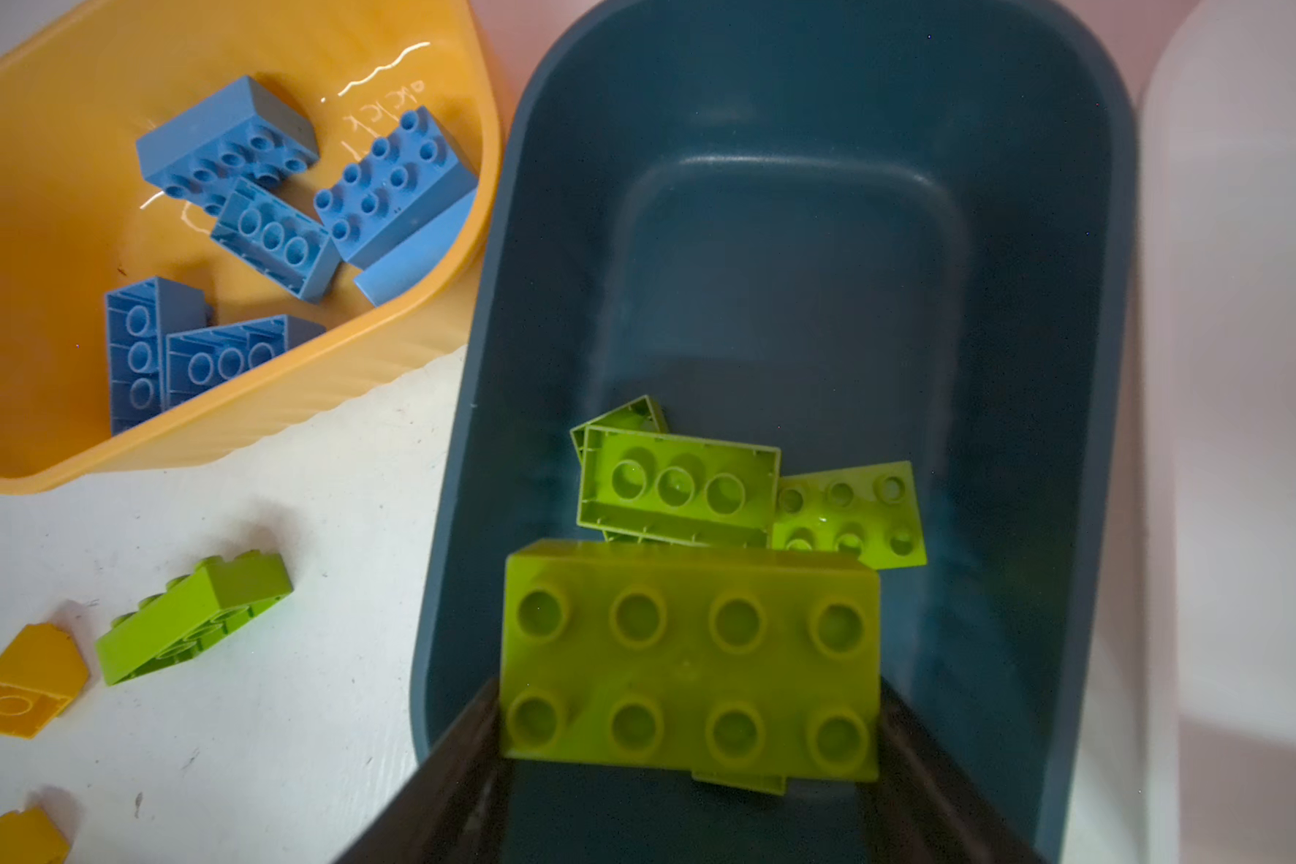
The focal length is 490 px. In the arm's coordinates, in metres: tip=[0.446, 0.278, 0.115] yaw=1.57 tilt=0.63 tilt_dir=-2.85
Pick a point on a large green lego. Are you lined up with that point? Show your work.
Large green lego: pixel (688, 654)
Going straight down, the gripper lands at: (667, 704)
Gap right in the picture ~ 0.006 m
Gap up in the picture ~ 0.014 m
Picture right, in the arm's axes = (cos(yaw), sin(yaw)) = (cos(1.57), sin(1.57)) = (0.001, 1.000)
Picture up, in the arm's axes = (-sin(yaw), cos(yaw)) = (-1.000, 0.001)
Move = gap right * picture right + gap up * picture up = 0.006 * (0.001, 1.000) + 0.014 * (-1.000, 0.001) = (-0.014, 0.006) m
Goal = tip + move = (0.446, 0.278) + (-0.014, 0.006) = (0.432, 0.284) m
Length of the move = sqrt((-0.014)**2 + 0.006**2) = 0.015 m
Lined up (within 0.02 m)? 0.015 < 0.02, so yes
